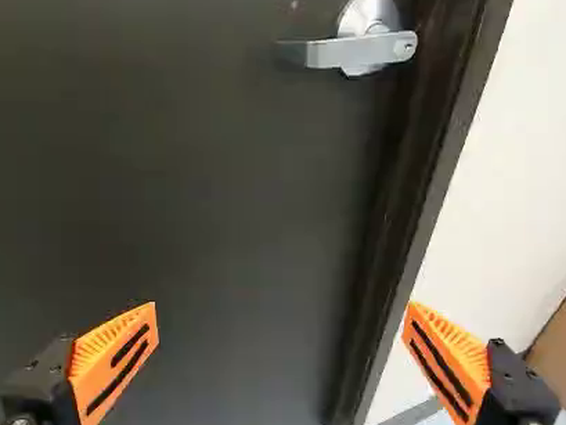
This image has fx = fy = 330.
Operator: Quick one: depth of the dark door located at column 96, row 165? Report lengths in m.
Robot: 0.347m or so.
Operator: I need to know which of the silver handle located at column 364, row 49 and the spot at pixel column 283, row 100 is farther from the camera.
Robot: The spot at pixel column 283, row 100, by depth.
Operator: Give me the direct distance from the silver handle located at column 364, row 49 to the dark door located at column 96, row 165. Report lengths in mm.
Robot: 297mm
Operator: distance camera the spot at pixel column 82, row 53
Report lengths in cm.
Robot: The depth is 30.1cm.
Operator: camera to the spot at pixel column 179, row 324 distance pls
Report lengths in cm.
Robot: That's 49.8cm.
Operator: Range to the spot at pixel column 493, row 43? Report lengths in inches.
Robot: It's 14.6in away.
